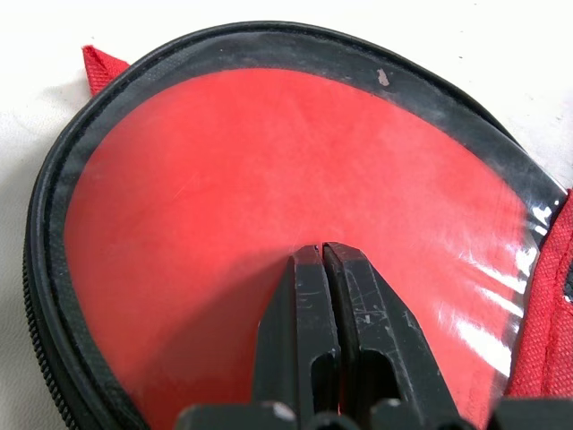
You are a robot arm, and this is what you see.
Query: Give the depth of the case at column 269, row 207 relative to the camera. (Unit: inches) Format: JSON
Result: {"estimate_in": 4.5}
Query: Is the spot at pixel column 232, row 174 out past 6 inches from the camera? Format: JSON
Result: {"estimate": false}
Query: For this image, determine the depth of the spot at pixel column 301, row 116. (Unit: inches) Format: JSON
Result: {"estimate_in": 5.3}
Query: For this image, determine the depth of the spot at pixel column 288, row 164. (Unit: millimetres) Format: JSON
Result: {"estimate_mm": 123}
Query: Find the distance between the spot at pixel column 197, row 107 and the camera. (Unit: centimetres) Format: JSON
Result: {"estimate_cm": 12.0}
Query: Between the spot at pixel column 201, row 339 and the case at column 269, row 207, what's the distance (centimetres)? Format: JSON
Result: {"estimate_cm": 4.5}
